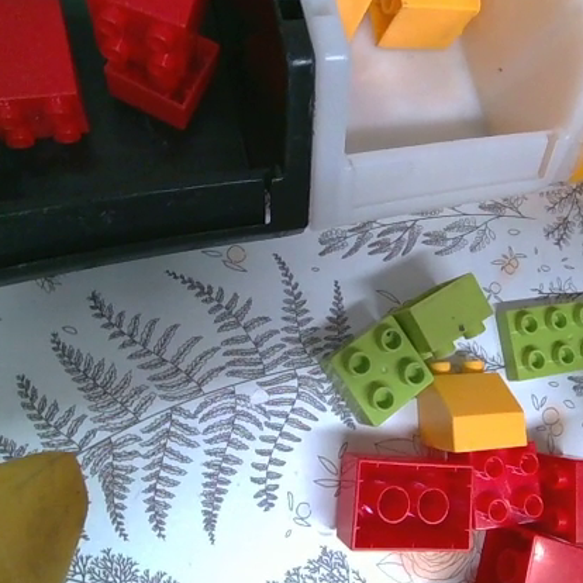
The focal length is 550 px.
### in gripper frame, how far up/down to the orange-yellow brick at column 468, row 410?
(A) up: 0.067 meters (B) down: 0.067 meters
B

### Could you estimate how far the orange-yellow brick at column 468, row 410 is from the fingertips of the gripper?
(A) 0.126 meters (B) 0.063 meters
A

